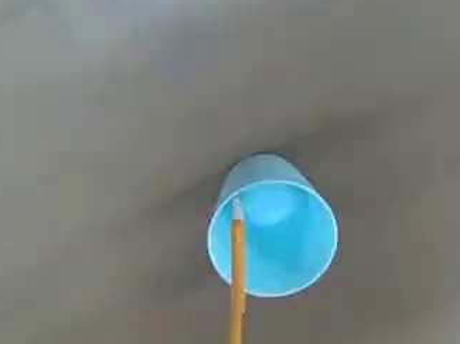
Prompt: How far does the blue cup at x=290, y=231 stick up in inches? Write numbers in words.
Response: Three inches

